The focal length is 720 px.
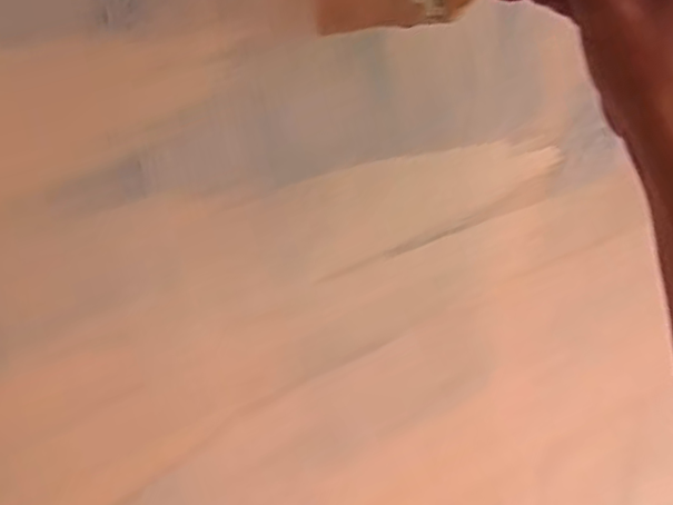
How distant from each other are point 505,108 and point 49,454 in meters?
0.42

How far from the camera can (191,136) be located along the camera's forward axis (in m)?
0.42

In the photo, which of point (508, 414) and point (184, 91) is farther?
point (508, 414)

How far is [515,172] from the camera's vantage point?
0.64 m

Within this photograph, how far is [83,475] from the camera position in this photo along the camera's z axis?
44.1 centimetres

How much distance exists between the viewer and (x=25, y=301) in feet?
1.24

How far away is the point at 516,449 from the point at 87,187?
60.7 cm

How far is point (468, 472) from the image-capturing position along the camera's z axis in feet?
2.72

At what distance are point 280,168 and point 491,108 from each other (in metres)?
0.21

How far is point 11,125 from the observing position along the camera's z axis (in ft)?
1.15

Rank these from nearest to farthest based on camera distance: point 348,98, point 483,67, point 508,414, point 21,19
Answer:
point 21,19, point 348,98, point 483,67, point 508,414

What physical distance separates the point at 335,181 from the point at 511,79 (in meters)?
0.17

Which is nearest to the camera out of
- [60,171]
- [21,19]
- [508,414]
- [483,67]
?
[21,19]

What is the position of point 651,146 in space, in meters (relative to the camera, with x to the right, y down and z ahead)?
(0.155, -0.053, 0.369)

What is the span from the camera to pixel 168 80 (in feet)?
1.30

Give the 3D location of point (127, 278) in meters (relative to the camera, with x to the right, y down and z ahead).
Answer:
(-0.124, 0.015, 0.416)

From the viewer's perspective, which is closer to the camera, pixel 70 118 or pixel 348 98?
pixel 70 118

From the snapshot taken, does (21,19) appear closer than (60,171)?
Yes

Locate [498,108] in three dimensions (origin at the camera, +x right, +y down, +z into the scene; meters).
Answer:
(0.129, -0.116, 0.587)

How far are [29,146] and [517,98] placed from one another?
0.39 m

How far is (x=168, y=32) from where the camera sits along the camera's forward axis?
38.5 cm

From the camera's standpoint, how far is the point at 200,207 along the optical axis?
1.438ft

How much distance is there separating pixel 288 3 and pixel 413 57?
0.372ft
